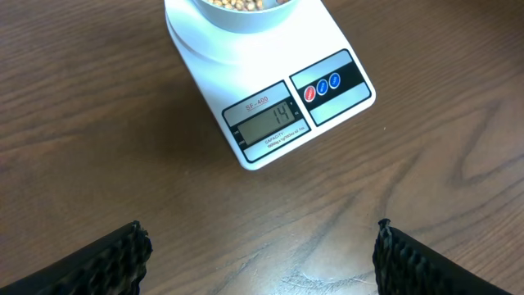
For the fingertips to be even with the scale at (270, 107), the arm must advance 6.7 in.
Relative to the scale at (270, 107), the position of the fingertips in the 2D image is lower.
